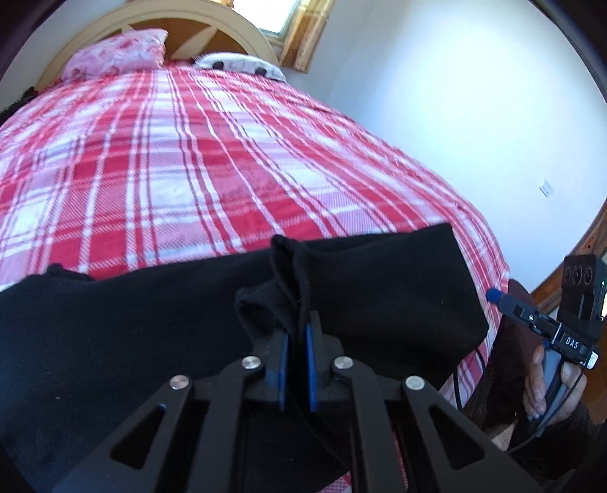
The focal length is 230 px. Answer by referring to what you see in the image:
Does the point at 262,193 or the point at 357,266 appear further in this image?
the point at 262,193

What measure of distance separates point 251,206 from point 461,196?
0.747 metres

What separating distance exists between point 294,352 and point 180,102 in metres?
0.536

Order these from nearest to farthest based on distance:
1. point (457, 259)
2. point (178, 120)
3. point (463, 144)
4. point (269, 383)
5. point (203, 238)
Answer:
point (269, 383) → point (203, 238) → point (457, 259) → point (178, 120) → point (463, 144)

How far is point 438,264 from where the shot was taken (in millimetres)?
197

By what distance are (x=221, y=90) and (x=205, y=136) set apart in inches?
17.00

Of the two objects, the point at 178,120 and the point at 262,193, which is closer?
the point at 262,193

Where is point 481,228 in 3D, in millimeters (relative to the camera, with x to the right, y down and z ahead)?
(472, -79, 452)

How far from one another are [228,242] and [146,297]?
8.4cm

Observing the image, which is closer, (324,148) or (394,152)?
(324,148)

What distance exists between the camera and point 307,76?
155.7cm

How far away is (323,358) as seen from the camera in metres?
0.085

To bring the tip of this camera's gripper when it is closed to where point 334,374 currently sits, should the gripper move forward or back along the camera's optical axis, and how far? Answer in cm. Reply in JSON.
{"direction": "back", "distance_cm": 5.6}

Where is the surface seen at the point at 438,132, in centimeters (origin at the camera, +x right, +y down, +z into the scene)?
(102.6, -91.5, 127.3)

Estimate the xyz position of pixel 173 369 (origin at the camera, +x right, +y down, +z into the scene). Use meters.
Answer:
(-0.062, 0.056, 0.095)

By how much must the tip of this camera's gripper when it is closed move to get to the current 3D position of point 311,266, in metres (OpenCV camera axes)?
(0.010, -0.030, 0.022)

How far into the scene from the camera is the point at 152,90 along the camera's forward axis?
16.30 inches

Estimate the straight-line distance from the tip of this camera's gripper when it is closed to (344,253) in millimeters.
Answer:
67

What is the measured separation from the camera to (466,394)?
159 millimetres

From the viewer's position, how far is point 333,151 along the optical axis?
404mm

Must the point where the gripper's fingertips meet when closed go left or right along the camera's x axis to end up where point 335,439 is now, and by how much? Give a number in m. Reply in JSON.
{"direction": "right", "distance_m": 0.021}

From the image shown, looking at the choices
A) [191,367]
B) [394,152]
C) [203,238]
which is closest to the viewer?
[191,367]

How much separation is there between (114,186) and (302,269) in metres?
0.203

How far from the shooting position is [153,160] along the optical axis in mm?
214

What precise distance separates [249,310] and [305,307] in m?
0.030

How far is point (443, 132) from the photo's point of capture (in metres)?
1.246

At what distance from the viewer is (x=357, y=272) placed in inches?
6.52
